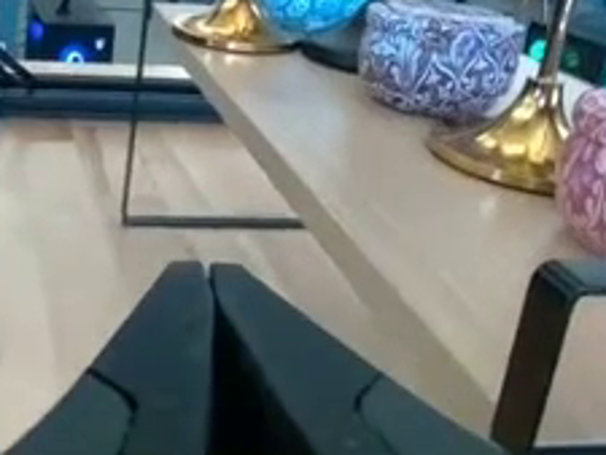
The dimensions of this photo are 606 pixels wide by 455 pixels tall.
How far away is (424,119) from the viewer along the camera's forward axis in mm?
356

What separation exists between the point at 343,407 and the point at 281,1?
16.68 inches

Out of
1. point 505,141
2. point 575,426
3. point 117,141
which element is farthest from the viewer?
point 117,141

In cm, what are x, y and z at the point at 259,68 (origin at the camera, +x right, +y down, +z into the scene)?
(-2.0, -7.2, 39.7)

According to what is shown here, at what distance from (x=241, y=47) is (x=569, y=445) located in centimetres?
29.0

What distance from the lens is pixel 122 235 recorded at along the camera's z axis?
548 mm

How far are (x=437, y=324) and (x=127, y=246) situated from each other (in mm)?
357

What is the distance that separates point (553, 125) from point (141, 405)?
0.870 feet

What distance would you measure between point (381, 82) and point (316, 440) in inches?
11.84

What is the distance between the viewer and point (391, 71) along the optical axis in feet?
1.157

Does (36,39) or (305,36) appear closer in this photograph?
(305,36)

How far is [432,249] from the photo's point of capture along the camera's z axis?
0.796 ft

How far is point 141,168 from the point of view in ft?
2.146

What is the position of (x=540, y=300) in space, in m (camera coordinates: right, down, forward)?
(0.039, 0.012, 0.161)

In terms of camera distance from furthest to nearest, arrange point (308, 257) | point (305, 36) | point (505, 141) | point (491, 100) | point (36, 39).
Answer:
point (36, 39) > point (308, 257) > point (305, 36) > point (491, 100) > point (505, 141)

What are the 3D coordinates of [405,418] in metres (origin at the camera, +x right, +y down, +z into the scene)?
(0.007, 0.015, 0.072)

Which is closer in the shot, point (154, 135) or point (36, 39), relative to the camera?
point (154, 135)

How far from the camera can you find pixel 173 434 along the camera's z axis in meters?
0.066

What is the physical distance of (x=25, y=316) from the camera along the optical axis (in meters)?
0.443

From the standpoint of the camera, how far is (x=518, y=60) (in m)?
0.364

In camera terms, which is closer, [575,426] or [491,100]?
[575,426]

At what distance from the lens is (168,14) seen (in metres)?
0.485

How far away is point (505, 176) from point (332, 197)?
64 mm
